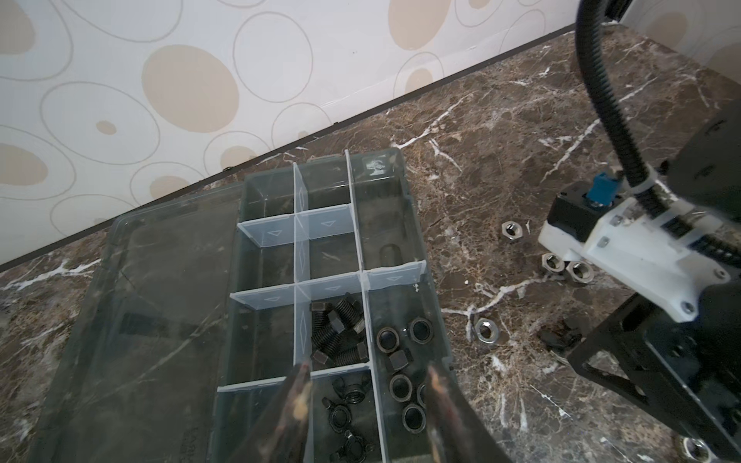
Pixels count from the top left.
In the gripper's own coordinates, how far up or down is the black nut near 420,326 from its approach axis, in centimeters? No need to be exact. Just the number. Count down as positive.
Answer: 11
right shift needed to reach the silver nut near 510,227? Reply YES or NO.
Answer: YES
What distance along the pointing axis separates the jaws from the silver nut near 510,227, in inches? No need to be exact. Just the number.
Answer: 8
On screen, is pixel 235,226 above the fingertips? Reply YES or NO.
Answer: YES
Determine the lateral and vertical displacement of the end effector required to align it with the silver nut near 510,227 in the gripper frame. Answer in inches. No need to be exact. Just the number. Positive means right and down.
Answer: (7, 2)
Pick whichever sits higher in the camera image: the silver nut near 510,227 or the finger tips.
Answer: the silver nut near 510,227
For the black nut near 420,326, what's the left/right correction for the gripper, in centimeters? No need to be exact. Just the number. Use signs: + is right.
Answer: 5
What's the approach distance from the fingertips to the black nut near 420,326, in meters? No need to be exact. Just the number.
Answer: 0.12
